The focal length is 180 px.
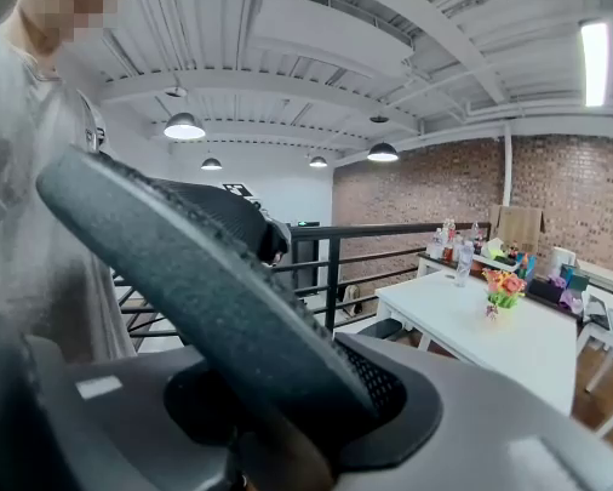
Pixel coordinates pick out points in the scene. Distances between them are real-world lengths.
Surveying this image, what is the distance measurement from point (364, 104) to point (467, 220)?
8.592ft

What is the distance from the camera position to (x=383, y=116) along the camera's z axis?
7.568 ft

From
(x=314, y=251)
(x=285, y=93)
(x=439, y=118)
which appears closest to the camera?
(x=285, y=93)

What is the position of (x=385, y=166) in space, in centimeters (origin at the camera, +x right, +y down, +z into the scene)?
(200.9, -199.7, 422.1)

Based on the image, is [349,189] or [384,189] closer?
[384,189]

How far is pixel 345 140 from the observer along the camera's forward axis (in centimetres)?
453.8

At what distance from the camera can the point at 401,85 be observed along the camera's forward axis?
2008mm

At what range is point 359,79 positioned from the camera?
6.704 ft

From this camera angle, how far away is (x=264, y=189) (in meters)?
5.699

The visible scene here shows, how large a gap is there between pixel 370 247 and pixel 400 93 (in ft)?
12.401

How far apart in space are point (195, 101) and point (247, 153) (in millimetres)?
2811

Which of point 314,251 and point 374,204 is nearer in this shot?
point 374,204

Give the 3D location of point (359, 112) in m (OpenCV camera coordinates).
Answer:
(0.864, -2.187, 2.555)

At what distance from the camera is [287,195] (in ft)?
19.753

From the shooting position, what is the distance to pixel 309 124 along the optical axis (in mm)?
3893

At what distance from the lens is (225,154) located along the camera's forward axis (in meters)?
4.989

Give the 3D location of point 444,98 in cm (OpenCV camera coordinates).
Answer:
(202.7, -216.5, 187.6)

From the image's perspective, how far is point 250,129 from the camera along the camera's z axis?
3667 millimetres

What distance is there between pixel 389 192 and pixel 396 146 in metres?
1.113

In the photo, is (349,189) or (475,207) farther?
(349,189)

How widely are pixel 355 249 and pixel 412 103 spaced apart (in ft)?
13.688

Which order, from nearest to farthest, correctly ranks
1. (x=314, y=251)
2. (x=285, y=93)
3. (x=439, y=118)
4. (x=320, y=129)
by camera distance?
(x=285, y=93) < (x=439, y=118) < (x=320, y=129) < (x=314, y=251)

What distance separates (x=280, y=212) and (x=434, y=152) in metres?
4.687
